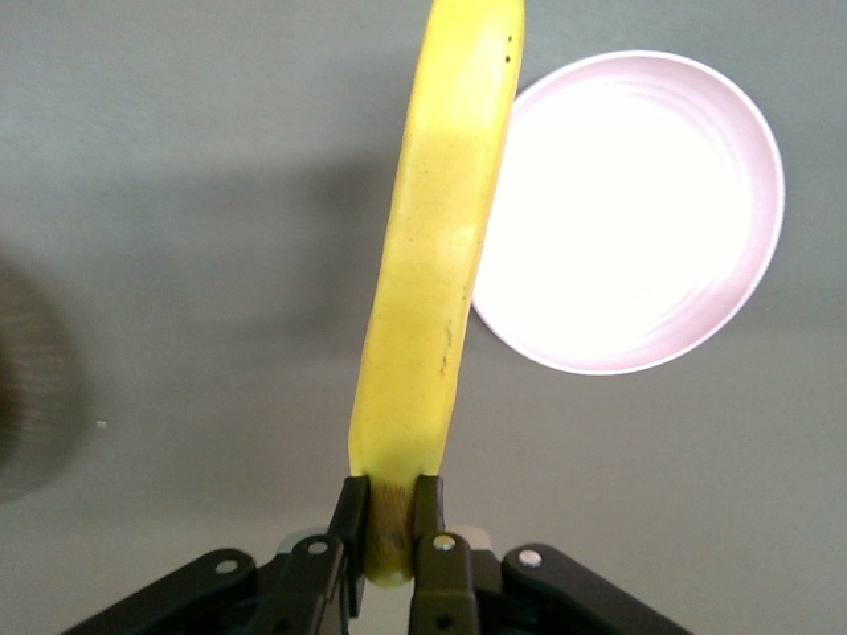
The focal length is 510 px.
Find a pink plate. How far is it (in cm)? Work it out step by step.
Location: (637, 221)
Edges: (603, 373), (671, 55)
Span in pixels = √((671 - 603)² + (373 - 55)²) = 325 px
Physical span ≈ 19.7 cm
Depth = focal length × physical span / span in pixels = 510 × 19.7 / 325 = 30.9 cm
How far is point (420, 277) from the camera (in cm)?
13.7
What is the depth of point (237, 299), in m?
0.36
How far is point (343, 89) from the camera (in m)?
0.31
